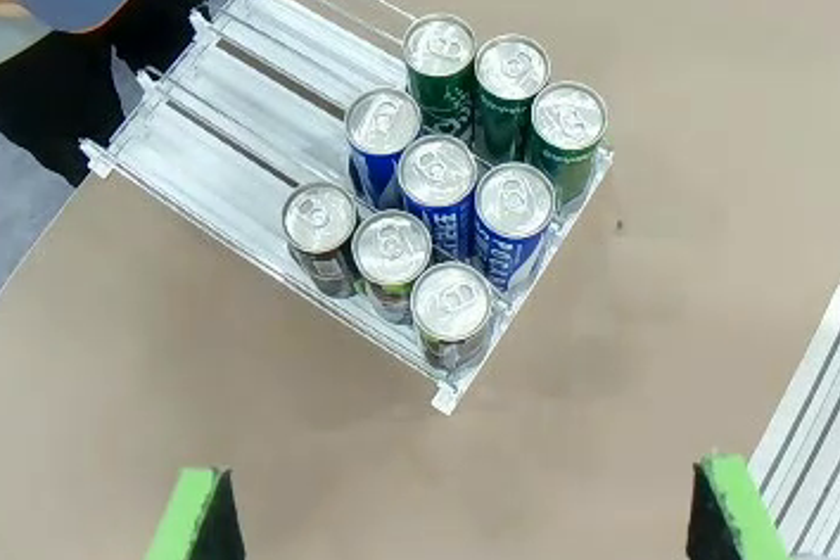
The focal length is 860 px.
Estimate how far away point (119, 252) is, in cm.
67.8
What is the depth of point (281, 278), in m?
0.669
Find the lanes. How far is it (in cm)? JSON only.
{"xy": [217, 91], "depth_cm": 72.7}
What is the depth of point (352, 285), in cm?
62.1
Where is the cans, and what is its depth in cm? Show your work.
Pixel: (452, 195)
Opposite edges: (433, 239), (440, 135)
Apparent size = sqrt((440 - 433)^2 + (239 - 135)^2) = 104 px
True size ≈ 7.2 cm
Depth = focal length * true size / apparent size = 860 * 7.2 / 104 = 59.5 cm
